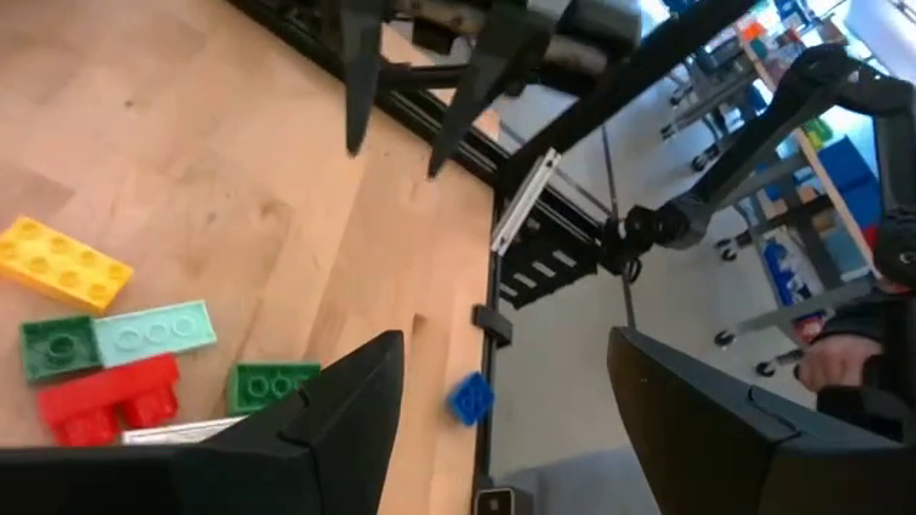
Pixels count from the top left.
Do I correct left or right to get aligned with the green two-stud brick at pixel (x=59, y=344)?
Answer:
left
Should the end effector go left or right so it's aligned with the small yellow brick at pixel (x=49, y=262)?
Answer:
left
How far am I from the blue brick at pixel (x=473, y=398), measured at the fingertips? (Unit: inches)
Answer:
13.6 inches
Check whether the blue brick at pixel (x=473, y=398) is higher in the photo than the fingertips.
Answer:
no
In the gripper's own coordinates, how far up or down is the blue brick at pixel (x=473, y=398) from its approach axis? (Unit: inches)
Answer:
down: 8.4 inches
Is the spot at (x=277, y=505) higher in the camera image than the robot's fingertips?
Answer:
no
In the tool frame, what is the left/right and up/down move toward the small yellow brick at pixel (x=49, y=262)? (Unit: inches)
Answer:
left: 10.0 inches / down: 1.5 inches
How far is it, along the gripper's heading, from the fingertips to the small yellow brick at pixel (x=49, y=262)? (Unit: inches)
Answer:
6.2 inches
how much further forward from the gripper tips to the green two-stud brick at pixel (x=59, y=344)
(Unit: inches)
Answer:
5.2 inches
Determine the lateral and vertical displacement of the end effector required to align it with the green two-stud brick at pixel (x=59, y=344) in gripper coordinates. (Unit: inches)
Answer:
left: 9.4 inches / down: 3.0 inches
